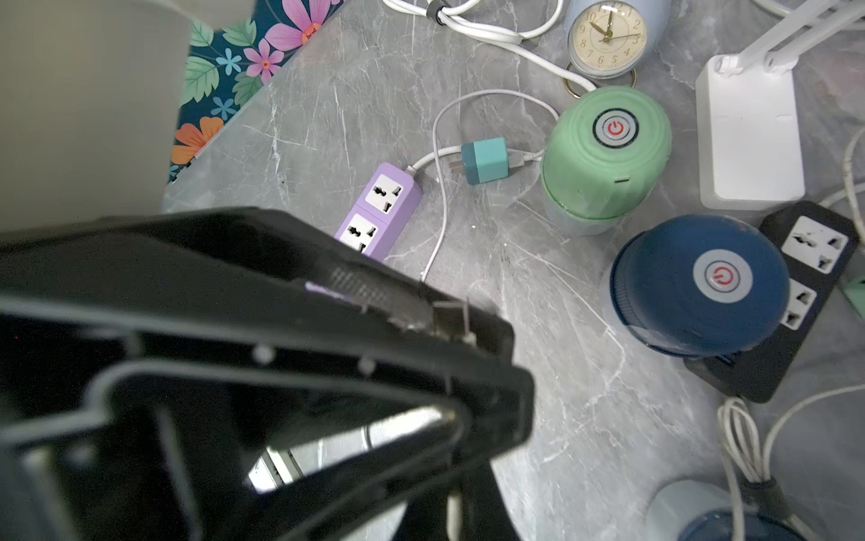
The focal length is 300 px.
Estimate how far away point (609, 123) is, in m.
0.209
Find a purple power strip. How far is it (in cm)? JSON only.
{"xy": [378, 211], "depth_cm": 32.7}
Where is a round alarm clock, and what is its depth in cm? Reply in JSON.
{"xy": [606, 35], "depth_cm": 27.3}
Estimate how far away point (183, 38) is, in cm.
6.5
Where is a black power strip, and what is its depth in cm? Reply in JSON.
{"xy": [805, 291], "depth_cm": 23.4}
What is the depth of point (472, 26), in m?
0.371
